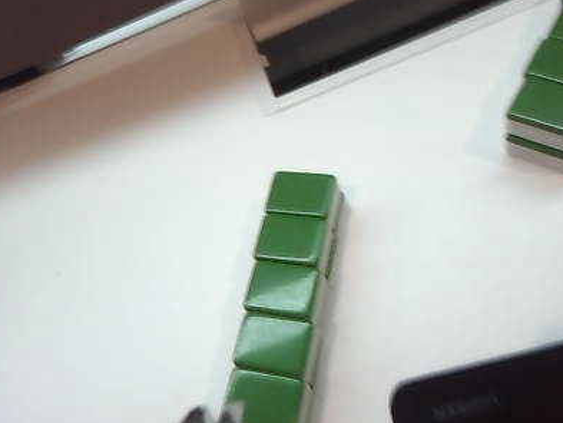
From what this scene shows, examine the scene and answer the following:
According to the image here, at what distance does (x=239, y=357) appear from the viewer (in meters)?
0.38

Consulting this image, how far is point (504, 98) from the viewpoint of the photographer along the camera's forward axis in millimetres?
466

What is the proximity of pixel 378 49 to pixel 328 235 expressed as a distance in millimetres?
187

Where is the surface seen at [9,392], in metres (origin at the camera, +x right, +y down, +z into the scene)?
(-0.194, 0.128, 0.469)

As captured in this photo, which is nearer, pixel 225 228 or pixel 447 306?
pixel 447 306

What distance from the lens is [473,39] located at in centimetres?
49.8

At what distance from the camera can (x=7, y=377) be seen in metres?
0.48

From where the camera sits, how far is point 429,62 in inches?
19.70

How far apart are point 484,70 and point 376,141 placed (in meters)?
0.10

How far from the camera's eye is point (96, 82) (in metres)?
0.60

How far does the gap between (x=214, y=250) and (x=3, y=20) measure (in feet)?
0.90

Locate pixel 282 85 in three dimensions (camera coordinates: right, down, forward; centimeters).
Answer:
(0.1, -10.4, 53.2)

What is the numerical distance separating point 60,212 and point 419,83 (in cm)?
30.7

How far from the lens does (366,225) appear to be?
1.482 ft

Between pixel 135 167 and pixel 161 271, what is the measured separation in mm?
103

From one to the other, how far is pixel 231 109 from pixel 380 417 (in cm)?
27.2

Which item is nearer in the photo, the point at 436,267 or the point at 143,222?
the point at 436,267

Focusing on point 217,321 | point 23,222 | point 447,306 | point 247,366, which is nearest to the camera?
point 247,366

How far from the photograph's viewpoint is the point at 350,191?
0.47 m

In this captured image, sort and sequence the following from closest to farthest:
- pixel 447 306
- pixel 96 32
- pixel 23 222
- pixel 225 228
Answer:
pixel 447 306 → pixel 225 228 → pixel 23 222 → pixel 96 32

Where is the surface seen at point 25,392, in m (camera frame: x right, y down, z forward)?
(-0.181, 0.127, 0.466)

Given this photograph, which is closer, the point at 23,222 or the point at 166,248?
the point at 166,248

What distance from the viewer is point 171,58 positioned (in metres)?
0.59
